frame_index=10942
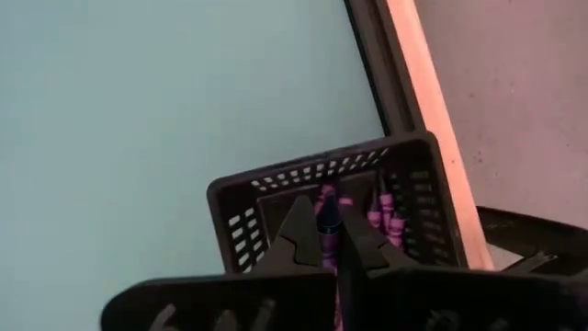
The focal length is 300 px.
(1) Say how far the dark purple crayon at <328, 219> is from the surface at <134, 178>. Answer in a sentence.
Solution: In the real scene, the dark purple crayon at <328, 219> and the surface at <134, 178> are separated by 6.1 inches, point to point.
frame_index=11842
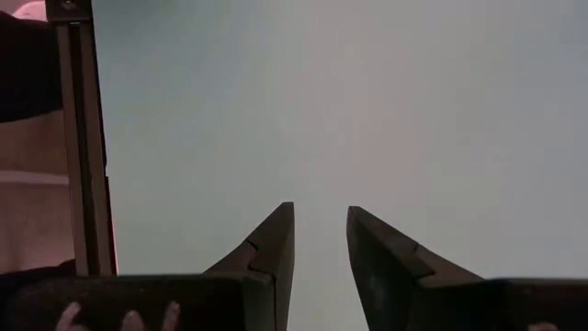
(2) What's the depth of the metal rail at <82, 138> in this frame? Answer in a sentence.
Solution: In camera coordinates, the metal rail at <82, 138> has a depth of 7.2 inches.
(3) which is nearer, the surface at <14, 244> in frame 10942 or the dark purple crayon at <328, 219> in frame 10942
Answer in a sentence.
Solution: Of the surface at <14, 244> in frame 10942 and the dark purple crayon at <328, 219> in frame 10942, nearest the camera position is the dark purple crayon at <328, 219> in frame 10942.
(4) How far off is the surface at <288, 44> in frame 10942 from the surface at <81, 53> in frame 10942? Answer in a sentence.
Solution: The segment joining the surface at <81, 53> in frame 10942 and the surface at <288, 44> in frame 10942 has a length of 5.4 inches.
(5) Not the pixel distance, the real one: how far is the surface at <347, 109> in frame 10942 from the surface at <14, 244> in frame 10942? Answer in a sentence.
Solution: The segment joining the surface at <347, 109> in frame 10942 and the surface at <14, 244> in frame 10942 has a length of 9.3 inches.
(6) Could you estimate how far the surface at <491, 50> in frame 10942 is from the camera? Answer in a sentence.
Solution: The range from the camera to the surface at <491, 50> in frame 10942 is 24.2 inches.
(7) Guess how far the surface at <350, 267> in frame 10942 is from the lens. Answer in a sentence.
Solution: Relative to the camera, the surface at <350, 267> in frame 10942 sits at a depth of 2.9 inches.
